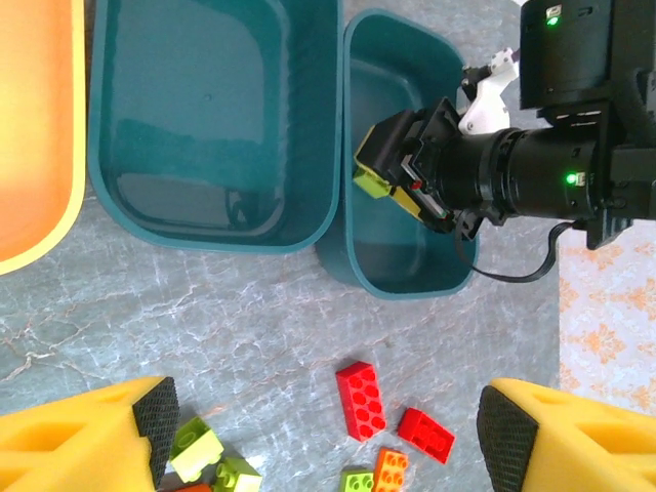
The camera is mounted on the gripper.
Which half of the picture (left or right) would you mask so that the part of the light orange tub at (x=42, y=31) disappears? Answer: left
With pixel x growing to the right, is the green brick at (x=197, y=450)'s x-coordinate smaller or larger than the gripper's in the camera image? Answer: smaller
